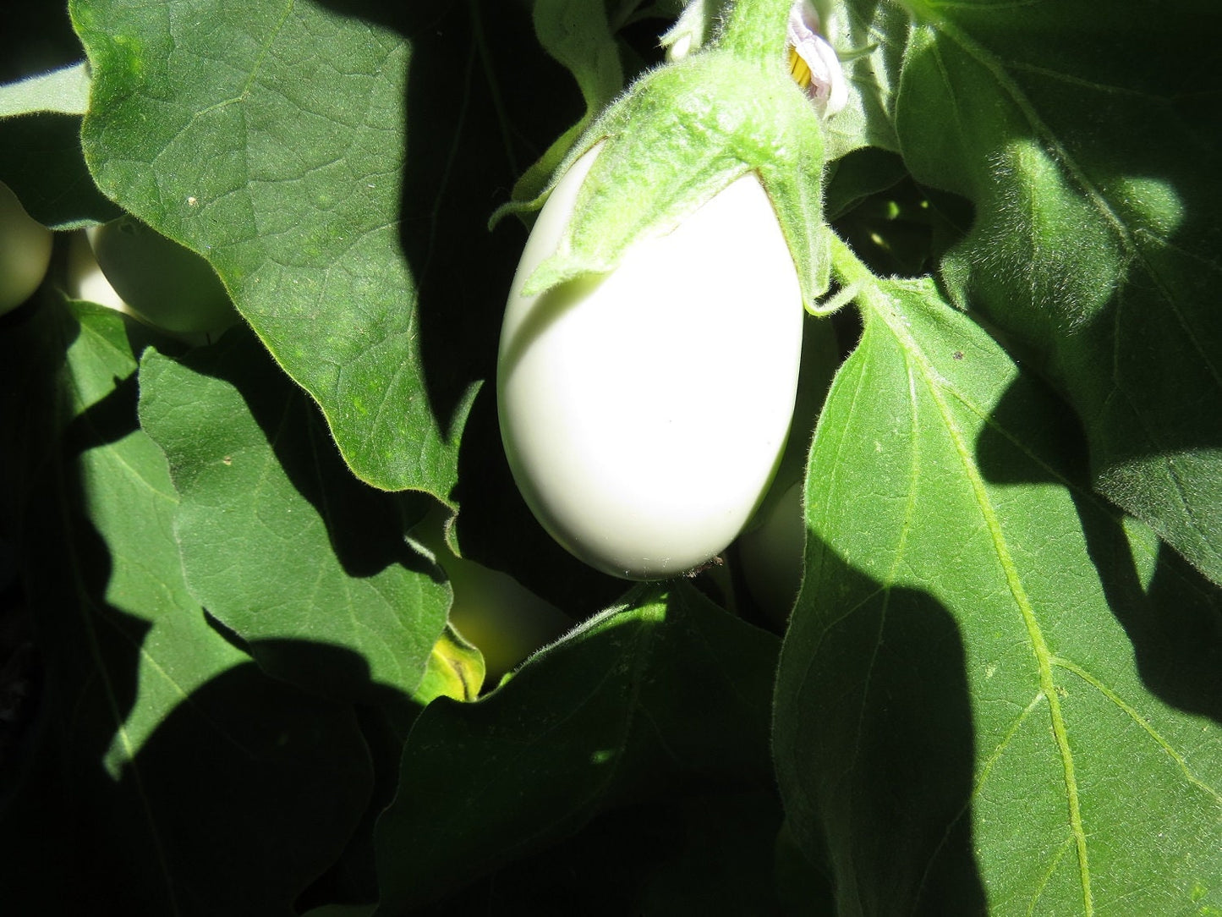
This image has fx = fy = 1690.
Find the true width of the green leaf at (287, 529).
Answer: The real-world width of the green leaf at (287, 529) is close to 4.3 centimeters.
Any idea how wide the small white eggplant in background at (651, 386) is?
Answer: The width of the small white eggplant in background at (651, 386) is 4.8 centimeters.
Estimate the distance that separates the small white eggplant in background at (651, 386) and the green leaf at (287, 529).
Answer: A string stretched from the small white eggplant in background at (651, 386) to the green leaf at (287, 529) would measure 13.0 centimeters.
Depth check: which is nearer the camera, the small white eggplant in background at (651, 386) or the green leaf at (287, 529)?
Answer: Out of the small white eggplant in background at (651, 386) and the green leaf at (287, 529), closest to the camera is the small white eggplant in background.
